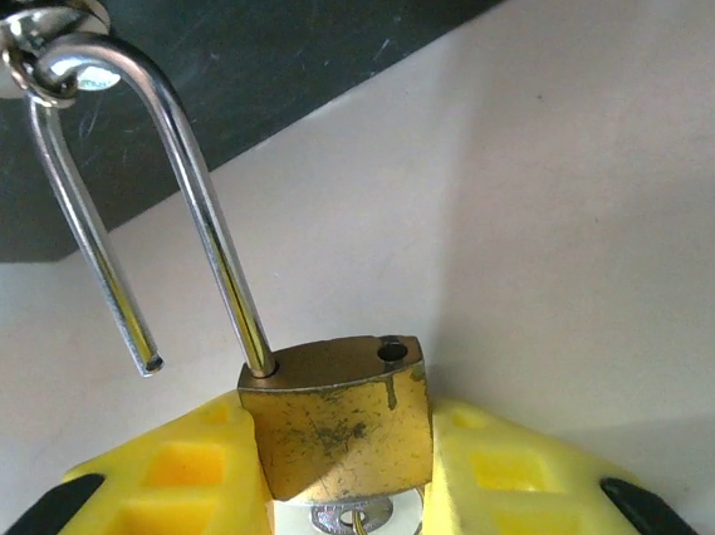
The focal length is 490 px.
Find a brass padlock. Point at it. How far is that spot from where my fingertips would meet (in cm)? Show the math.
Where the fingertips would meet: pixel (352, 424), depth ≈ 9.4 cm
Brass padlock: pixel (341, 413), depth ≈ 8.0 cm
Forward = object depth − fingertip depth = 8.0 − 9.4 = -1.4 cm
Right of the fingertips ≈ -0.2 cm
Down from the fingertips ≈ -0.7 cm
Straight-line distance = √(forward² + right² + down²) = √((-1.4)² + (-0.2)² + (-0.7)²) = 1.6 cm
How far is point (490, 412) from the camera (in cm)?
8.8
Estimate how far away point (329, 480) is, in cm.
8.2
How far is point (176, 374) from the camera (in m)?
0.131
